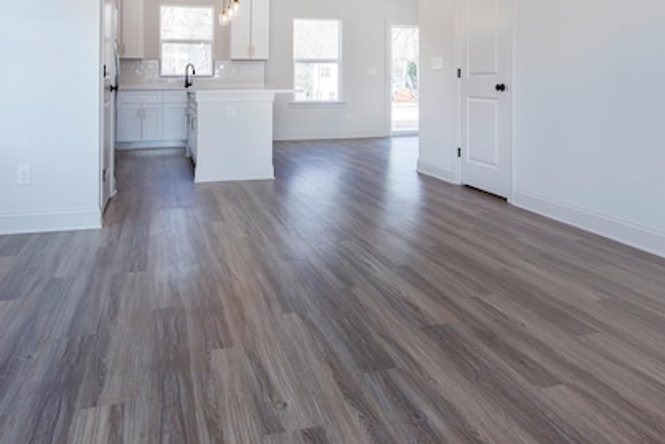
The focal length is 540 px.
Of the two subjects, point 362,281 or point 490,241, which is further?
point 490,241

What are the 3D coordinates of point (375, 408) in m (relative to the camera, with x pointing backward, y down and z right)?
(-1.72, 0.56, 0.13)

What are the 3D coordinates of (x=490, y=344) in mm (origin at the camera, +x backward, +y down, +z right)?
(-2159, 458, 600)

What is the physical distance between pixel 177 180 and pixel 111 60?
1479mm

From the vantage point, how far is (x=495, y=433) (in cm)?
161

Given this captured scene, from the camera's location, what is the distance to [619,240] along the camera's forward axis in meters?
3.60

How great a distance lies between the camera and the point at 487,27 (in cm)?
474

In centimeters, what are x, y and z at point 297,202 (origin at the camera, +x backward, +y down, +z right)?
(-468, -18, -30)

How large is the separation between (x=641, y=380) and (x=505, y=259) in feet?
4.34

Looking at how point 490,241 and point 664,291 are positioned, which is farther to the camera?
point 490,241

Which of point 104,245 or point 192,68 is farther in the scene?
point 192,68

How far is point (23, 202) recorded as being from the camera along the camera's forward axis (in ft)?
11.8

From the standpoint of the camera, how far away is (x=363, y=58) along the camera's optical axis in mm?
9599

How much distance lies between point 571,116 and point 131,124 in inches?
256

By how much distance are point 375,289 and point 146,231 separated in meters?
1.80

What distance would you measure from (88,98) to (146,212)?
3.38ft

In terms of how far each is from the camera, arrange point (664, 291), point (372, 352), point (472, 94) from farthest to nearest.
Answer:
point (472, 94)
point (664, 291)
point (372, 352)

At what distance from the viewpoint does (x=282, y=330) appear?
7.37ft

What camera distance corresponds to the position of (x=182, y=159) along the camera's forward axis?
7.29 m

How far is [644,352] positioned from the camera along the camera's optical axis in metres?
2.11

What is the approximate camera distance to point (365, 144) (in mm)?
8947

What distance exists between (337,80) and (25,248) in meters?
7.10

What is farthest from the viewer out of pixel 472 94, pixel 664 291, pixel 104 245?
pixel 472 94
